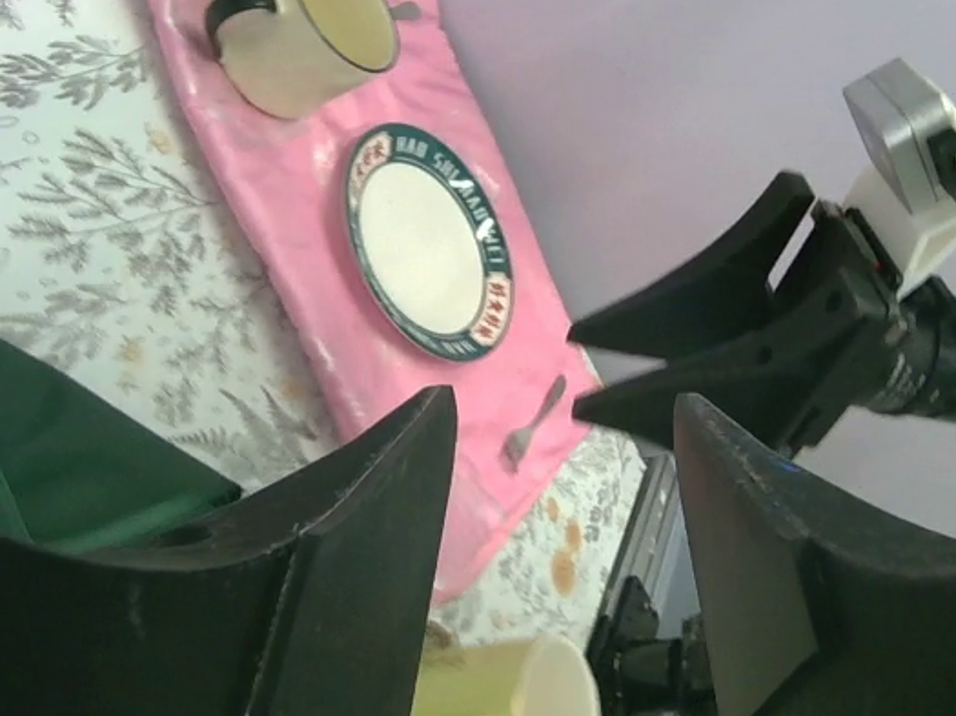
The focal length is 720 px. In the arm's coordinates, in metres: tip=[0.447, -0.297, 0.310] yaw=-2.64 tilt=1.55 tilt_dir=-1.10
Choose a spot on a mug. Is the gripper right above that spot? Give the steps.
Mug: at (301, 2)
Spot straight below the gripper: left of the picture
Gap right in the picture ≈ -0.011 m (measured in the arm's xy plane; from this camera angle, the point appears right of the landing spot)
Gap up in the picture ≈ 0.322 m
Picture right, in the arm's axes = (cos(yaw), sin(yaw)) = (cos(-2.64), sin(-2.64)) = (-0.877, -0.481)
Picture up, in the arm's axes = (-sin(yaw), cos(yaw)) = (0.481, -0.877)
Move = gap right · picture right + gap up · picture up = -0.011 · (-0.877, -0.481) + 0.322 · (0.481, -0.877) = (0.165, -0.277) m
New position = tip + move = (0.447, -0.297) + (0.165, -0.277) = (0.612, -0.574) m
Length of the move = √(0.165² + (-0.277)²) = 0.322 m
Lined up (within 0.02 m)? 0.322 ≥ 0.02, so no
